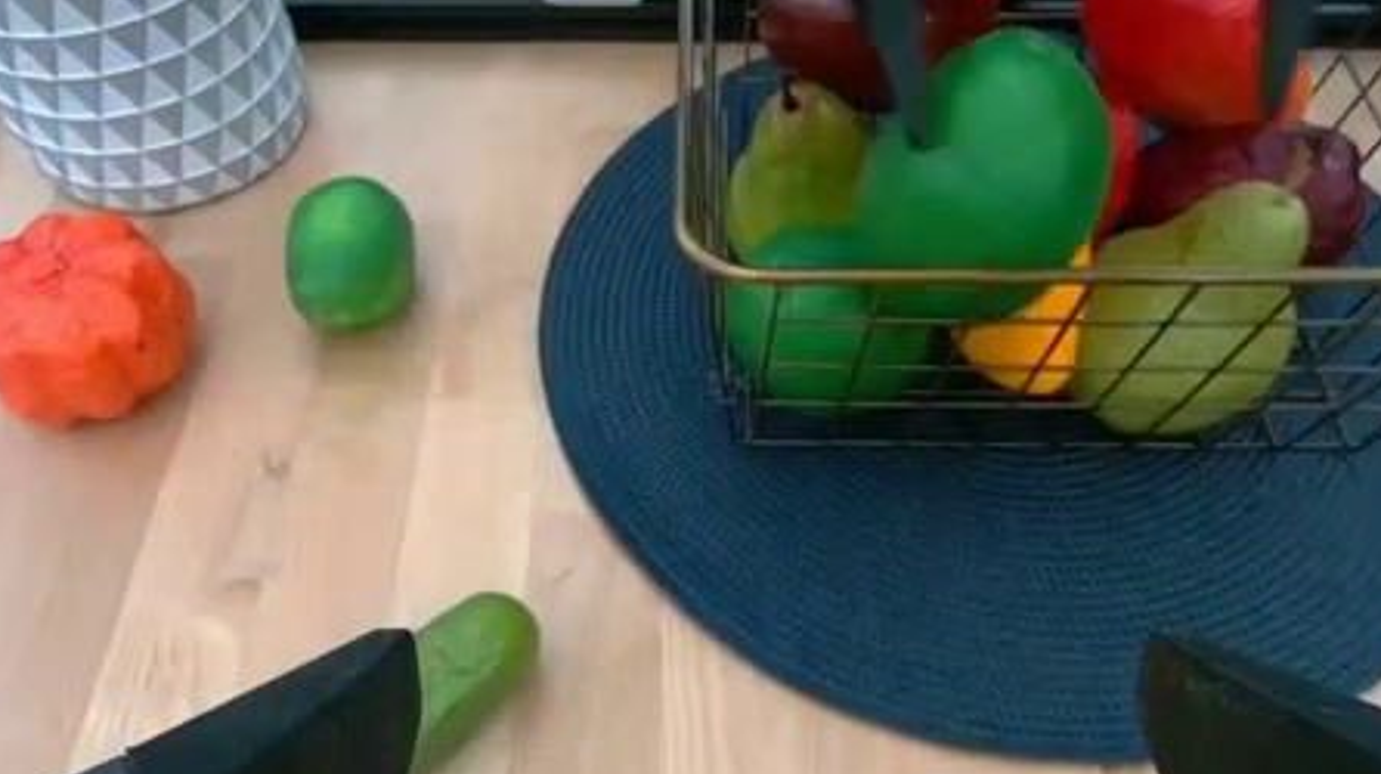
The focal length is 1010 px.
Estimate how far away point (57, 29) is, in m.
0.37
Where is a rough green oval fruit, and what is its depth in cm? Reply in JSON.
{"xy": [834, 345], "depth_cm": 31.2}
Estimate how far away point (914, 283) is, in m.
0.27
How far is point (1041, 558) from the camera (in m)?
0.35
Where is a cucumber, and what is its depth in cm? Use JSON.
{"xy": [481, 639], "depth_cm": 30.5}
